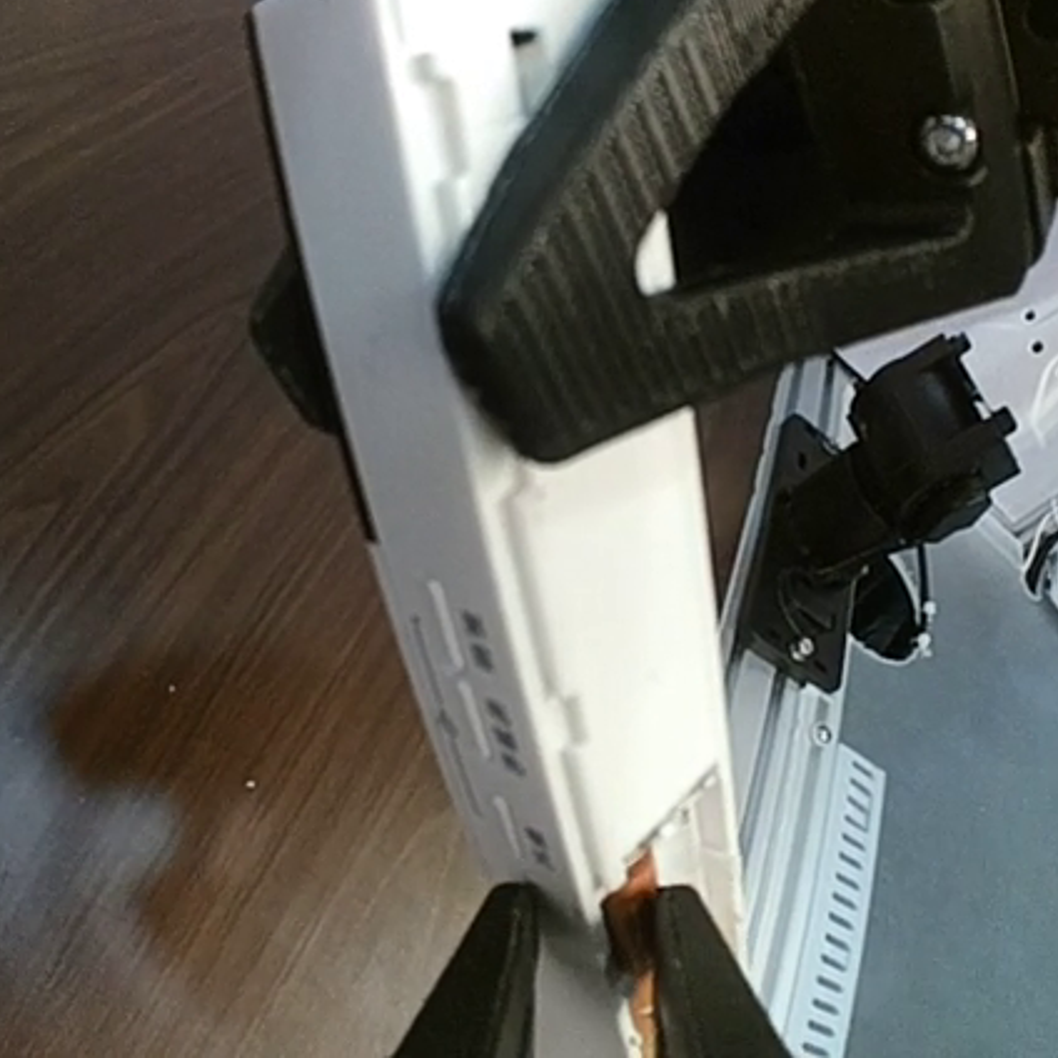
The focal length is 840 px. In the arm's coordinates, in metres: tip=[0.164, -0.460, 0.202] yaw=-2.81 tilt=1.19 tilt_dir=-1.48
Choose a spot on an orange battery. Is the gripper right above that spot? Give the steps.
Orange battery: at (632, 959)
Going straight down, the gripper lands at: (595, 920)
Error right in the picture ≈ 0.005 m
Error up in the picture ≈ -0.005 m
Picture right, in the arm's axes = (cos(yaw), sin(yaw)) = (cos(-2.81), sin(-2.81)) = (-0.946, -0.326)
Picture up, in the arm's axes = (-sin(yaw), cos(yaw)) = (0.326, -0.946)
Move = error right × picture right + error up × picture up = 0.005 × (-0.946, -0.326) + (-0.005) × (0.326, -0.946) = (-0.006, 0.003) m
New position = tip + move = (0.164, -0.460) + (-0.006, 0.003) = (0.158, -0.457) m
Length of the move = √((-0.006)² + 0.003²) = 0.007 m
Lined up (within 0.02 m)? 0.007 < 0.02, so yes
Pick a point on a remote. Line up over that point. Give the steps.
Remote: at (517, 487)
Going straight down, the gripper lands at: (595, 920)
Error right in the picture ≈ -0.033 m
Error up in the picture ≈ 0.023 m
Picture right, in the arm's axes = (cos(yaw), sin(yaw)) = (cos(-2.81), sin(-2.81)) = (-0.946, -0.326)
Picture up, in the arm's axes = (-sin(yaw), cos(yaw)) = (0.326, -0.946)
Move = error right × picture right + error up × picture up = -0.033 × (-0.946, -0.326) + 0.023 × (0.326, -0.946) = (0.039, -0.011) m
New position = tip + move = (0.164, -0.460) + (0.039, -0.011) = (0.203, -0.471) m
Length of the move = √(0.039² + (-0.011)²) = 0.041 m
Lined up already (within 0.02 m)? 0.041 ≥ 0.02, so no
